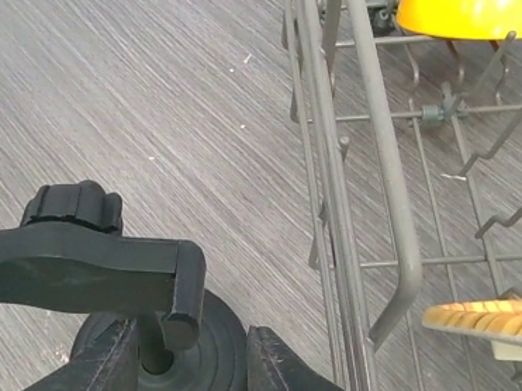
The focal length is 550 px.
- Along the approach axis only, how far from the fingertips to the rack @ (441, 204) (meters)? Tell me briefly.
- The rack @ (441, 204): 0.192 m.
- Should the end effector go left or right so it's aligned with the rack @ (441, 204)? Tell me briefly.
- My answer: right.
